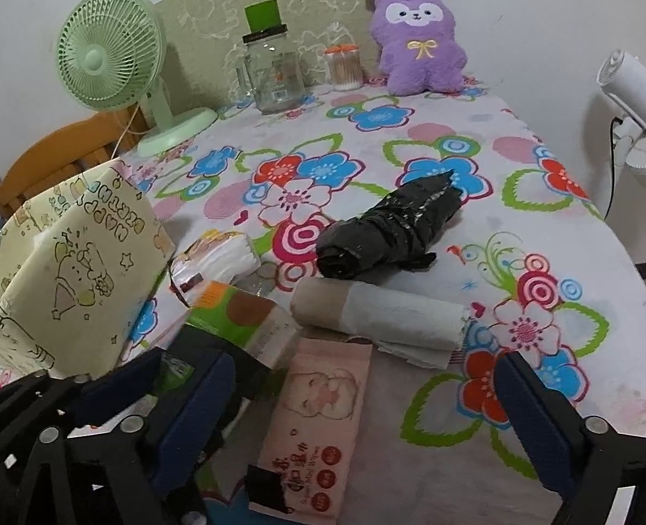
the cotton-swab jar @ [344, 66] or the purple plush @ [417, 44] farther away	The cotton-swab jar
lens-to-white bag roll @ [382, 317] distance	16 centimetres
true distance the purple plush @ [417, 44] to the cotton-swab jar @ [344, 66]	13 centimetres
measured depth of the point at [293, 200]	28 centimetres
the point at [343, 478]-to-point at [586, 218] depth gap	8 centimetres
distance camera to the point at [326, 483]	12 centimetres
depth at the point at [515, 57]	47 centimetres
